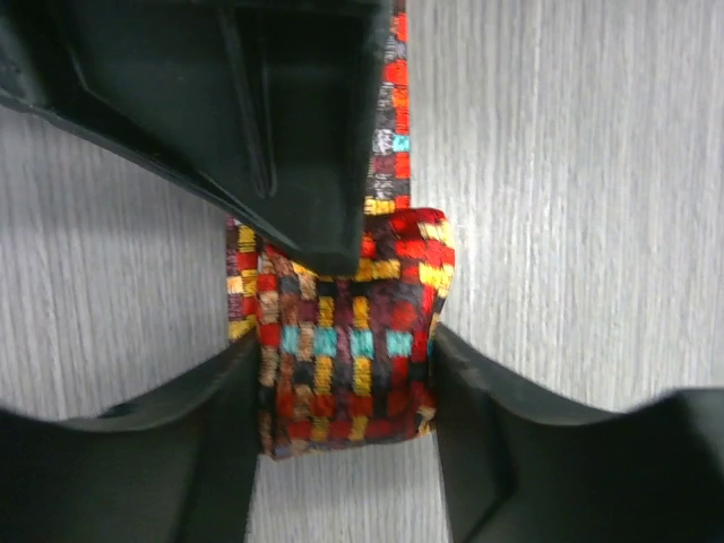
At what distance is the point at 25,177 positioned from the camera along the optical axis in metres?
0.140

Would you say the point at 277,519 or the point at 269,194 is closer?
the point at 269,194

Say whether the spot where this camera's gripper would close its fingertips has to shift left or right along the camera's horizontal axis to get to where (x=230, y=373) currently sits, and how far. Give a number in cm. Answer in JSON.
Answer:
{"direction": "left", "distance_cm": 2.5}

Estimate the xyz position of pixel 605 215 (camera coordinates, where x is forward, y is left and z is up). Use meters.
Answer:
(0.162, -0.089, 0.022)

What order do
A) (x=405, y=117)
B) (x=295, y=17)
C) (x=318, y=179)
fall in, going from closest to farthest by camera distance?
1. (x=295, y=17)
2. (x=318, y=179)
3. (x=405, y=117)

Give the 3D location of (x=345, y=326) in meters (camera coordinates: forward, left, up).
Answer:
(0.121, 0.005, -0.014)

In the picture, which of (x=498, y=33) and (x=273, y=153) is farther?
(x=498, y=33)

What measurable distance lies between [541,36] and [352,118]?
0.106 m

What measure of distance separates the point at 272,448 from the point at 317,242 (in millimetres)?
59

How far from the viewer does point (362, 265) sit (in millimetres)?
122

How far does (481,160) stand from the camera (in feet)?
0.509

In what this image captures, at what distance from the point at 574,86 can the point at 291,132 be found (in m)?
0.117

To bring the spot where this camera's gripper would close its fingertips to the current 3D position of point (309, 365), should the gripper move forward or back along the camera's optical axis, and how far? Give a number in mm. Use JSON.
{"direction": "back", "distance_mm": 30}

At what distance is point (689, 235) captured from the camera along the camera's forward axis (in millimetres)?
167

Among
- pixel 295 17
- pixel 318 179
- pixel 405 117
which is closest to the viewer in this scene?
pixel 295 17

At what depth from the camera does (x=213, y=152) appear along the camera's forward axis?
92 mm

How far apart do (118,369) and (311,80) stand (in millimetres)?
122

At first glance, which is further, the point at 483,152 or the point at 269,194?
the point at 483,152

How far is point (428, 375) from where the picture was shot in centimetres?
12.5

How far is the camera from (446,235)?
12.7 cm

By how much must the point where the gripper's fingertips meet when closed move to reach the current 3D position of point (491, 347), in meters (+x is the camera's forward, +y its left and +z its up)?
(0.014, -0.051, -0.009)

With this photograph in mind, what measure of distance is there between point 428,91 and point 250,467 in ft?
0.418

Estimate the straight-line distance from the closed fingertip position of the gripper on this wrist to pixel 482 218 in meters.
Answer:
0.060

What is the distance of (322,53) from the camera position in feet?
0.252

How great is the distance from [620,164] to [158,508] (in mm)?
173

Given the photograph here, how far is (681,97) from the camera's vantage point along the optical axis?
16.0cm

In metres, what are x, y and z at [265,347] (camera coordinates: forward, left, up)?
(0.122, 0.027, -0.020)
